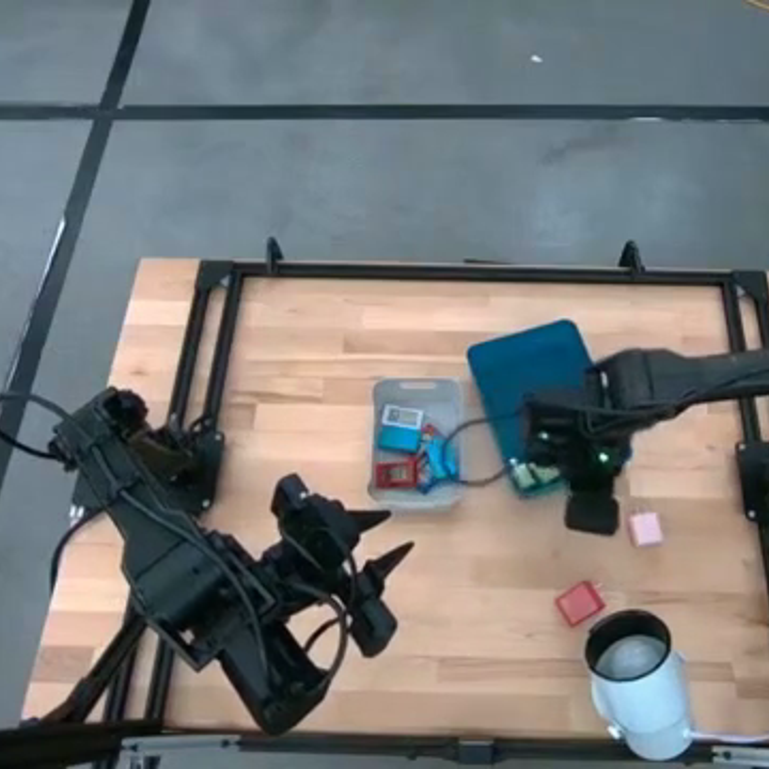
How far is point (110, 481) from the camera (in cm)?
55.6
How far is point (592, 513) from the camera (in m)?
0.77
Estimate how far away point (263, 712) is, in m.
0.50
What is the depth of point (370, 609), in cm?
58.4
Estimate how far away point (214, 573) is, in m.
0.50
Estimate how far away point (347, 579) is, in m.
0.61
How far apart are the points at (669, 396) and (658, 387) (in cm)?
1.3
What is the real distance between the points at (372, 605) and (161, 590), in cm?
17.5
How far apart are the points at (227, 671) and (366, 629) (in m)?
0.12
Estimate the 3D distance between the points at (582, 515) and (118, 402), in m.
0.49
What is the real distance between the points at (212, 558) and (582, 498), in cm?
42.7
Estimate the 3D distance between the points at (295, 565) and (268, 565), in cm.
2.4
